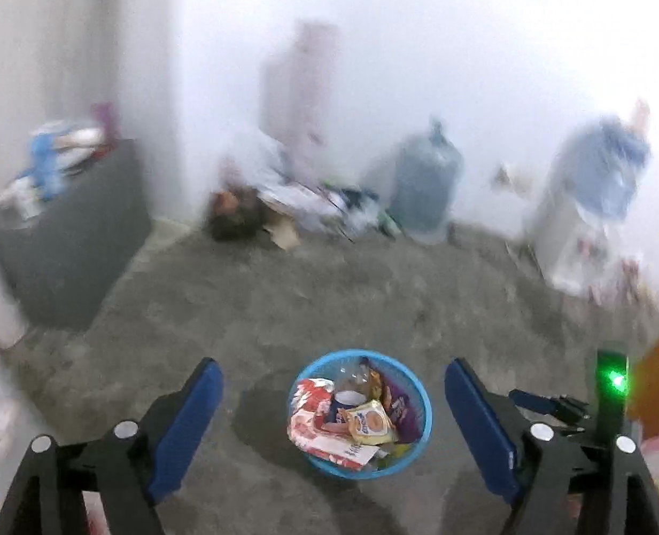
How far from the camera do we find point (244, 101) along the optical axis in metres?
1.233

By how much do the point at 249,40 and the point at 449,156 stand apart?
0.923 m

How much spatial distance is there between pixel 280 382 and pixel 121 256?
0.681 m

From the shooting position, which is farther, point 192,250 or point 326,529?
point 192,250

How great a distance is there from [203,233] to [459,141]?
106.6 cm

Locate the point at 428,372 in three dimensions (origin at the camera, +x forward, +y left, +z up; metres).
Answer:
(0.830, -0.267, -0.281)

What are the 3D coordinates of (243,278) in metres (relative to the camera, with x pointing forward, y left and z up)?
(1.026, 0.272, -0.034)

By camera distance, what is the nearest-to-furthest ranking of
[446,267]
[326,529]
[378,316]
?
[326,529]
[378,316]
[446,267]

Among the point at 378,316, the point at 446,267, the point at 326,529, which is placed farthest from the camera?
the point at 446,267

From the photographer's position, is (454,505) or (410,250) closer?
(454,505)

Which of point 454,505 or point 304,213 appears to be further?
point 304,213

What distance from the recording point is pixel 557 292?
1.148m

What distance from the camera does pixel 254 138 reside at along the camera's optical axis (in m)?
1.244

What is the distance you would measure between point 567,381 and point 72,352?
1.515 meters

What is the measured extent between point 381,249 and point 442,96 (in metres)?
0.652

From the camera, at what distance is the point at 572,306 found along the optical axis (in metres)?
1.090

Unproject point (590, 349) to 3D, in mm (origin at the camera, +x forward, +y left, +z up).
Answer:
(919, -980, -295)

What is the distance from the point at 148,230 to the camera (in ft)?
3.625

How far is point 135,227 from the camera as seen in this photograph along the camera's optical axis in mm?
1014

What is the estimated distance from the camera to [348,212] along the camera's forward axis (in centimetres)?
122.7

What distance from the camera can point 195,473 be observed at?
1.844 feet

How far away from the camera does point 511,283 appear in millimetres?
1150

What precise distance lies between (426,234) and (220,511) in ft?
3.941
